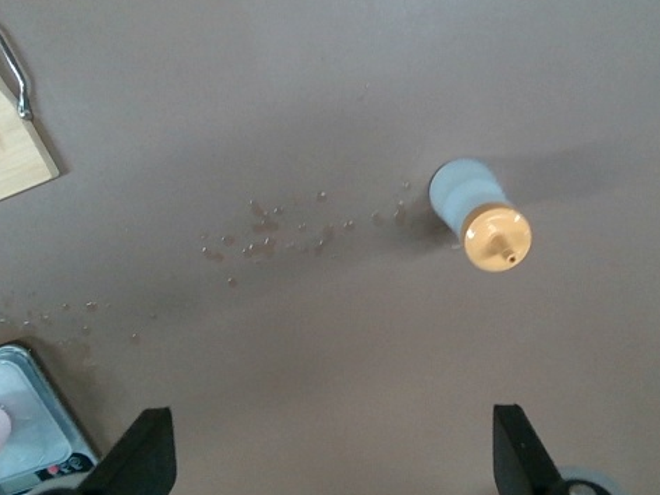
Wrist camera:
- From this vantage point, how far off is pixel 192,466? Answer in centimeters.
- The camera is 71.3 centimeters from pixel 192,466.
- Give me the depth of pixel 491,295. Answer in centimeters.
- 61.0 centimeters, roughly.
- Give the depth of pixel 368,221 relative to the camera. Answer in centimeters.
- Around 58.6 centimeters.
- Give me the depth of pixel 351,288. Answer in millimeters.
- 615 millimeters or so.
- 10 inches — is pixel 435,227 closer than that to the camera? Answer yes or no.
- no
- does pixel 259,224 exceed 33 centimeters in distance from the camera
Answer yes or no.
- yes
